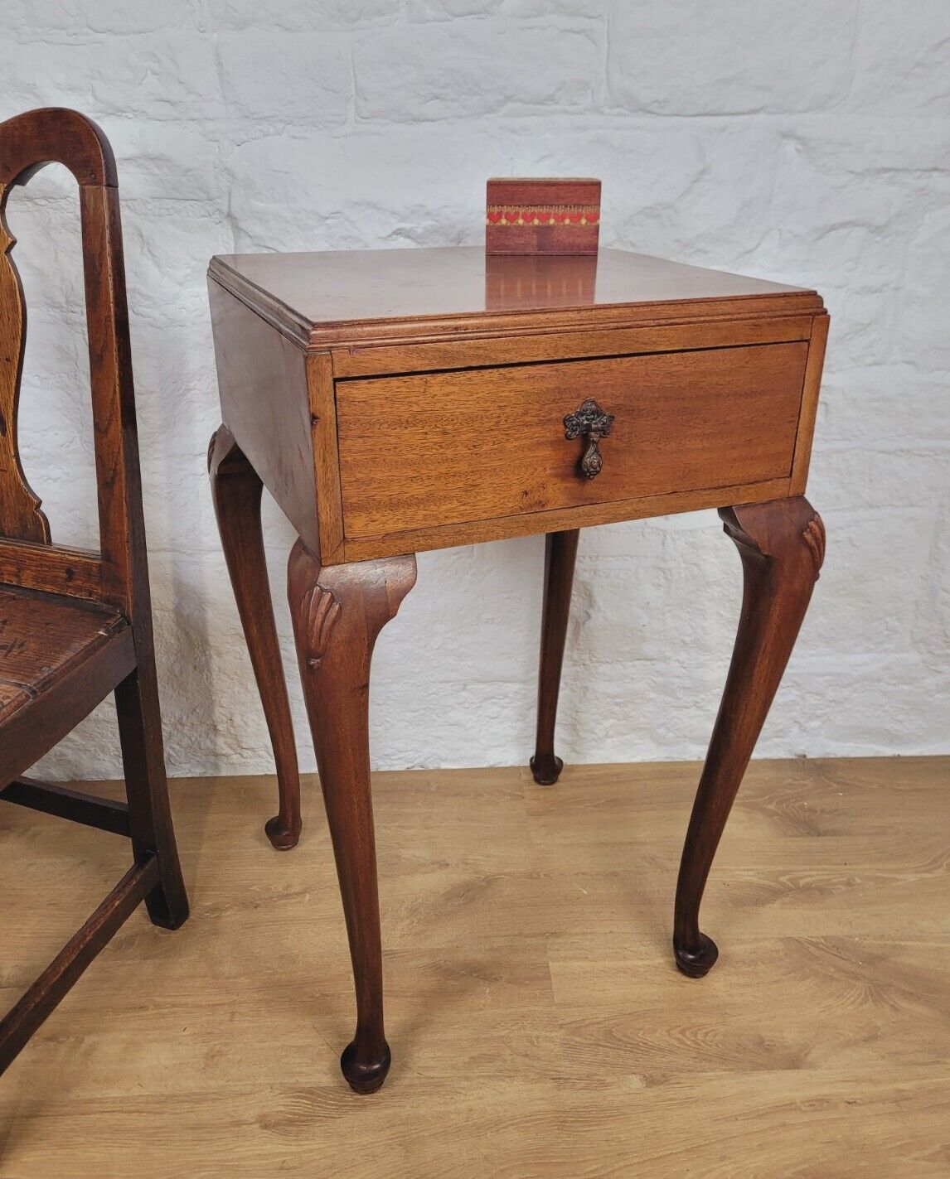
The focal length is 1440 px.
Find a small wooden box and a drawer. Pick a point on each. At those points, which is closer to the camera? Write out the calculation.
Small wooden box: pixel (542, 215), depth ≈ 135.1 cm
Drawer: pixel (531, 451), depth ≈ 110.2 cm
Depths: 110.2 < 135.1
Closer to the camera: drawer
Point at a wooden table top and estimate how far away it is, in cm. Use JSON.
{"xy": [482, 289], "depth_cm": 115.8}
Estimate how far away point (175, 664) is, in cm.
169.7
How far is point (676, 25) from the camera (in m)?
1.457
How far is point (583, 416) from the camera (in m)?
1.103
